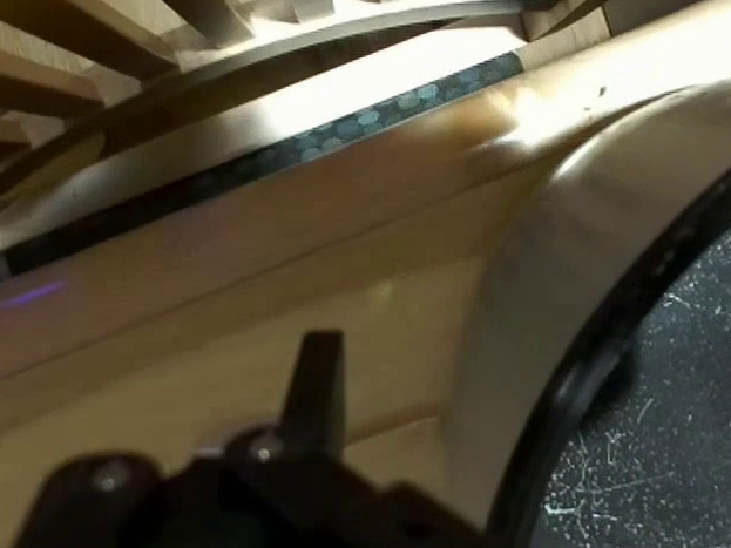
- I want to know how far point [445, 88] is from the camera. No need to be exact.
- The camera sees point [445, 88] at a depth of 61 centimeters.
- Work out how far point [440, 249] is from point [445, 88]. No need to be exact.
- Going straight from point [440, 249] to point [445, 88] covers 34 centimeters.
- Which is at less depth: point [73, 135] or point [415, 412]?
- Looking at point [73, 135] and point [415, 412], what sits nearer the lens is point [415, 412].
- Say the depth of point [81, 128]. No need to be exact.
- Point [81, 128] sits 49 centimeters from the camera.
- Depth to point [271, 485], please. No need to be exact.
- Looking through the camera, point [271, 485] is about 11 centimeters away.
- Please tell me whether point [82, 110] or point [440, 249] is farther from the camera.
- From the camera's viewpoint, the farther of point [82, 110] and point [440, 249] is point [82, 110].
